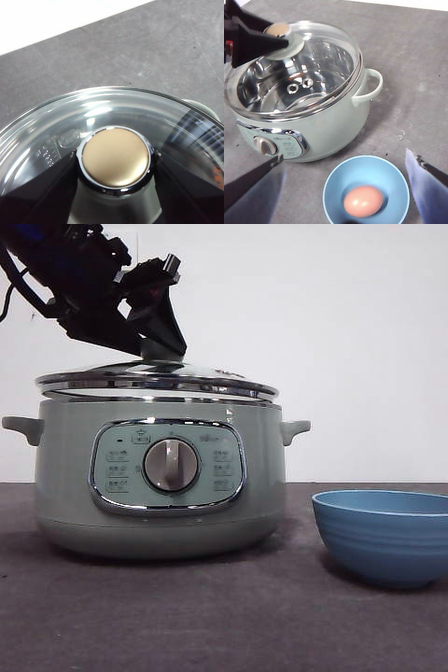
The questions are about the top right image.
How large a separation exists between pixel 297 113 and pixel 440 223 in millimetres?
262

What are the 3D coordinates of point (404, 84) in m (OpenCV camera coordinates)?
(0.155, -0.062, 0.532)

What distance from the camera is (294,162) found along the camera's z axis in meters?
0.45

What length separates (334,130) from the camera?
1.219 ft

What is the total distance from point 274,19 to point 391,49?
44.3 centimetres

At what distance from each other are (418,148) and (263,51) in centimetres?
30.5

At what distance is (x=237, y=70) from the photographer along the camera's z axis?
420 mm

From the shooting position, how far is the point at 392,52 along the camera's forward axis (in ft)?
2.01

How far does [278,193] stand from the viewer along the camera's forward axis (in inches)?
4.70

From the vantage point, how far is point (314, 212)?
38.0cm

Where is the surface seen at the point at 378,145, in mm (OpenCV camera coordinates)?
(80, 62, 441)

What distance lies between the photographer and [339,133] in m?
0.38

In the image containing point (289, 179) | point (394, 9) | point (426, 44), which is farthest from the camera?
point (394, 9)

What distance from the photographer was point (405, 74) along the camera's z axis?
0.55 m

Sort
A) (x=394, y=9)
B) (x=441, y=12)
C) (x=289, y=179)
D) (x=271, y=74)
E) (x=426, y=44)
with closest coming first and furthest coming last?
(x=289, y=179) → (x=271, y=74) → (x=426, y=44) → (x=441, y=12) → (x=394, y=9)

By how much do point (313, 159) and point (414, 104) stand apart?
239mm

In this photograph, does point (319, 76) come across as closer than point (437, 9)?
Yes

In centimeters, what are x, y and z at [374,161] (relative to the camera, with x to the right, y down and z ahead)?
(6.0, 7.7, 36.6)

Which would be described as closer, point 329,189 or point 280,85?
point 329,189

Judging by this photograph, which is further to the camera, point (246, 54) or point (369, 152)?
point (369, 152)

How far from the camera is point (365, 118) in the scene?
427mm

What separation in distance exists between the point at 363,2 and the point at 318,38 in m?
0.45

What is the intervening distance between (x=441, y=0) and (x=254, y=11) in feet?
2.14
